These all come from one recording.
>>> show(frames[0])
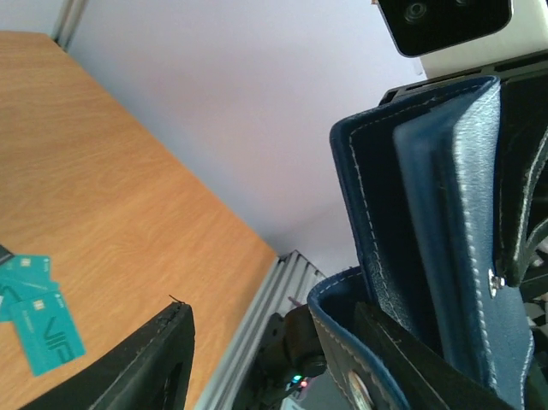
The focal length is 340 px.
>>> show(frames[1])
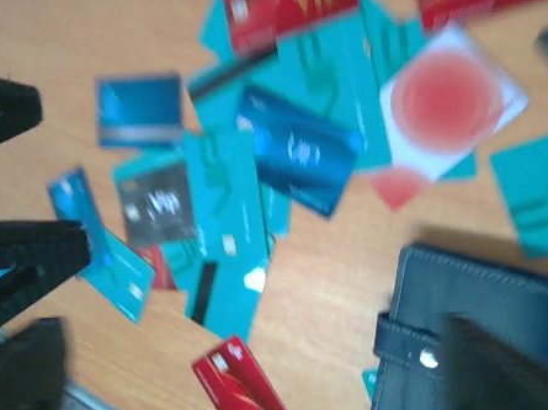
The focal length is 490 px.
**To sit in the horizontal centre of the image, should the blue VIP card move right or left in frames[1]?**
right

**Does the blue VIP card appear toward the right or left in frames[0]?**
left

